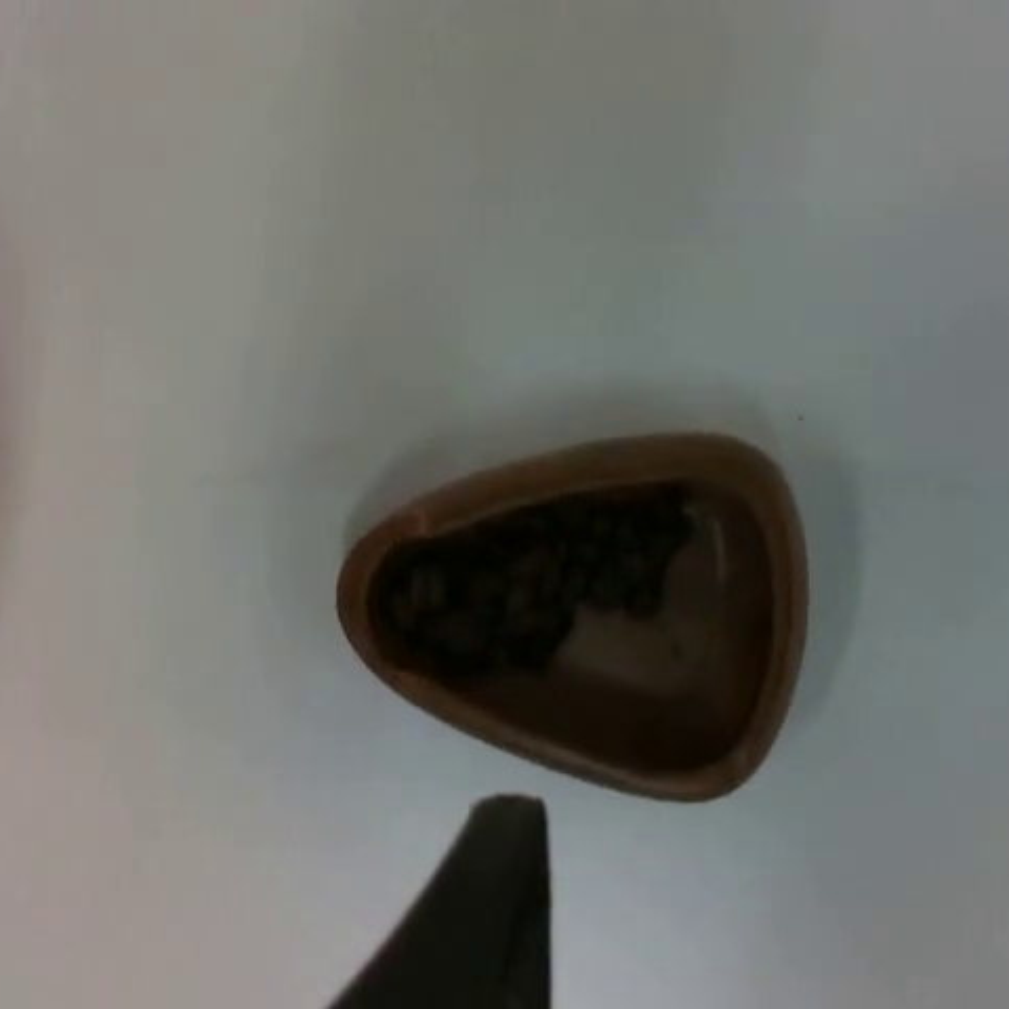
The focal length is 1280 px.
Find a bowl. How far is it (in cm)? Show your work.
Pixel: (667, 705)
Endpoints: (339, 616), (804, 616)
Span in pixels = 804 - 339 = 465 px
Physical span ≈ 9.6 cm
Distance = focal length * physical span / span in pixels = 1280 * 9.6 / 465 = 26.4 cm
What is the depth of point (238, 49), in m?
0.273
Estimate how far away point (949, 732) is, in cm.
28.7
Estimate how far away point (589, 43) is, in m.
0.276
